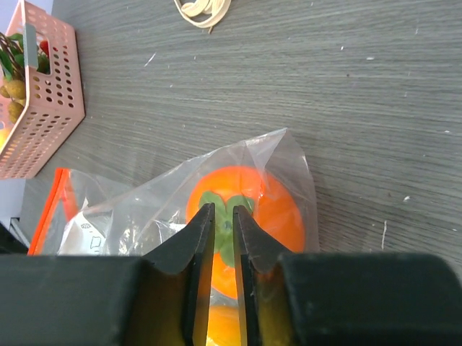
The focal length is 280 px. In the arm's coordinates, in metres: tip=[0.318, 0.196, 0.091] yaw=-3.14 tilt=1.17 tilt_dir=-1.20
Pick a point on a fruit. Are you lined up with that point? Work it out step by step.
Fruit: at (289, 216)
Spot straight below the gripper: (292, 213)
Gap right in the picture ≈ 0.015 m
Gap up in the picture ≈ -0.003 m
Picture right, in the arm's axes = (cos(yaw), sin(yaw)) = (cos(-3.14), sin(-3.14)) = (-1.000, -0.002)
Picture up, in the arm's axes = (-sin(yaw), cos(yaw)) = (0.002, -1.000)
Move = gap right × picture right + gap up × picture up = 0.015 × (-1.000, -0.002) + (-0.003) × (0.002, -1.000) = (-0.015, 0.003) m
New position = tip + move = (0.318, 0.196) + (-0.015, 0.003) = (0.303, 0.199) m
Length of the move = √((-0.015)² + 0.003²) = 0.015 m
Lined up (within 0.02 m)? 0.015 < 0.02, so yes
